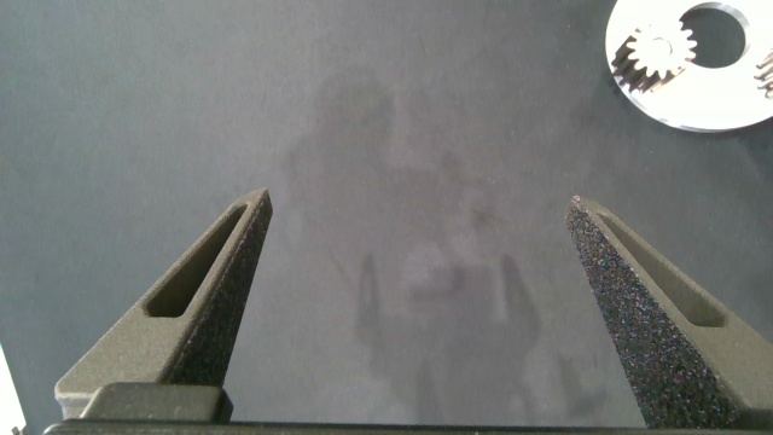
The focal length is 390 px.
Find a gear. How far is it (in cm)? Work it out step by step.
Location: (654, 56)
Edges: (633, 34), (674, 76)
Span in pixels = √((674 − 633)² + (76 − 34)²) = 59 px
Real span ≈ 3.8 cm
Depth = focal length × real span / span in pixels = 390 × 3.8 / 59 = 25.1 cm
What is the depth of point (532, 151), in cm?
29.0
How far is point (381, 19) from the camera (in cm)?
31.6
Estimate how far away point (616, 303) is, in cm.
9.8
